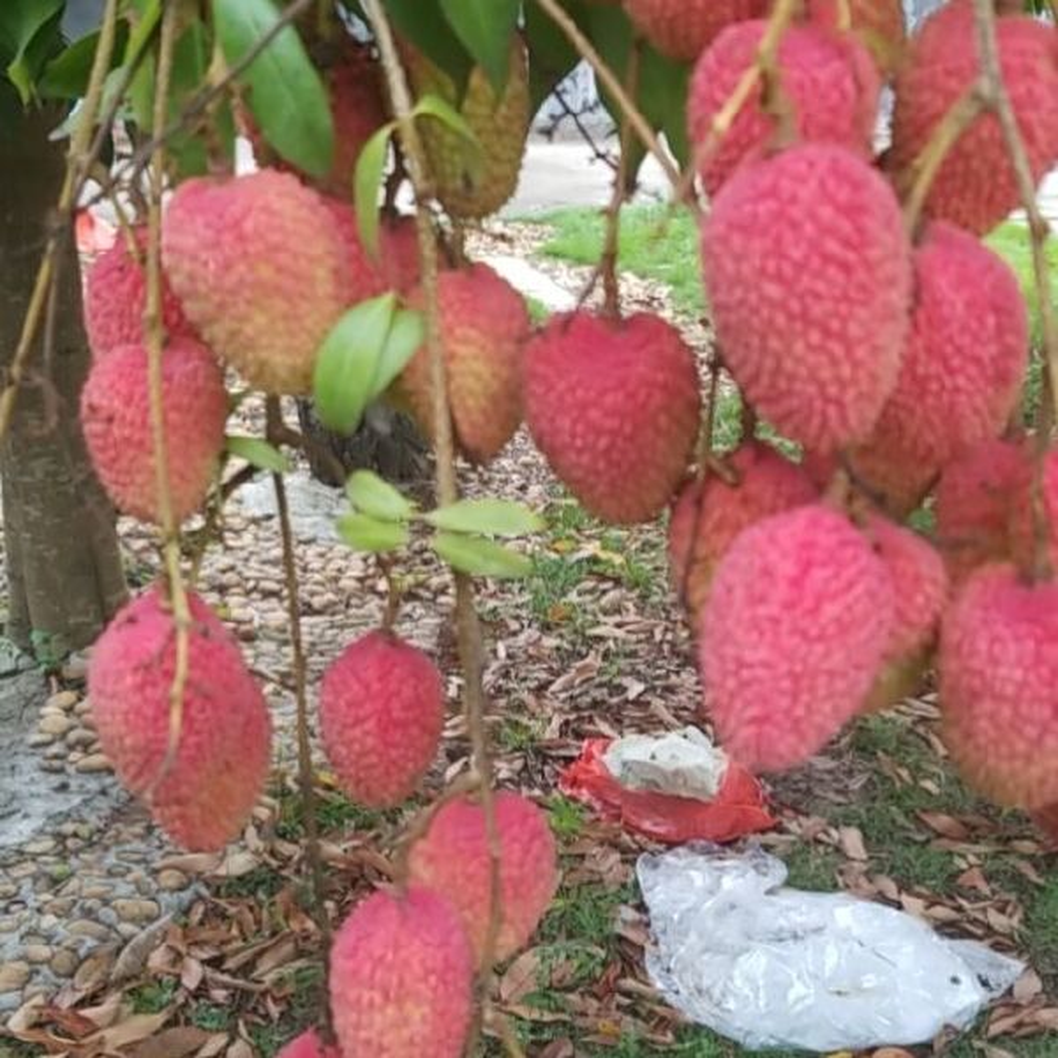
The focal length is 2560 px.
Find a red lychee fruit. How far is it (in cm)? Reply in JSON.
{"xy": [812, 291], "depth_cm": 34.6}
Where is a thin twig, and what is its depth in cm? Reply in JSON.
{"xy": [304, 745], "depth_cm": 46.0}
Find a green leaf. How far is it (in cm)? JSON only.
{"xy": [351, 364], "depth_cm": 38.5}
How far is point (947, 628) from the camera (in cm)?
37.3
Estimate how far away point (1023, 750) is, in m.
0.37
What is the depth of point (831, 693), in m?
0.36
